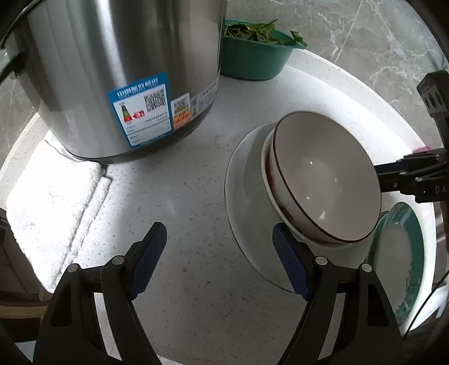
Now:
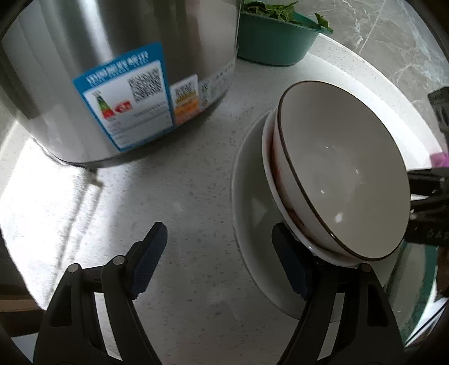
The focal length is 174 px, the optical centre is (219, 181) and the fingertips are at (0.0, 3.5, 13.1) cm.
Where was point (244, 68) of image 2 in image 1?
[227, 83]
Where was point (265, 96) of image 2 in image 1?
[245, 107]
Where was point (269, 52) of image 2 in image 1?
[250, 69]
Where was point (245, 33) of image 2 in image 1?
[227, 54]
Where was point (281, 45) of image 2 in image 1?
[259, 64]
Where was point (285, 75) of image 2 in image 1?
[264, 88]
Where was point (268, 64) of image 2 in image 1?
[249, 79]
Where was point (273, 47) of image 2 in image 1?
[253, 64]
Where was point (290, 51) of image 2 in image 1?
[268, 67]
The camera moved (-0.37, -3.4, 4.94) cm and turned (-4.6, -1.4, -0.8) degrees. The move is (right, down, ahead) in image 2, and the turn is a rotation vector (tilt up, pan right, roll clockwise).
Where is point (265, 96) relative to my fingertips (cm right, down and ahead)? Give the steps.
Match in image 1: (245, 107)
Lens distortion: too large to triangulate
Depth by eye ≈ 14.7 cm
Right of the camera ≈ 4.4 cm
Down from the camera ≈ -8.1 cm
Offset = (right, down, depth) - fingertips = (4.4, -8.1, 14.7) - (0.0, 3.5, 13.1) = (4.4, -11.6, 1.6) cm
Is that point where the fingertips would close? no
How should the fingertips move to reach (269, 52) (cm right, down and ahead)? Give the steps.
Match in image 1: (250, 69)
Lens distortion: too large to triangulate
Depth by eye ≈ 15.1 cm
Right of the camera ≈ 5.7 cm
Down from the camera ≈ -14.7 cm
Offset = (right, down, depth) - fingertips = (5.7, -14.7, 15.1) - (0.0, 3.5, 13.1) = (5.7, -18.2, 2.0) cm
Is that point where the fingertips would close? no
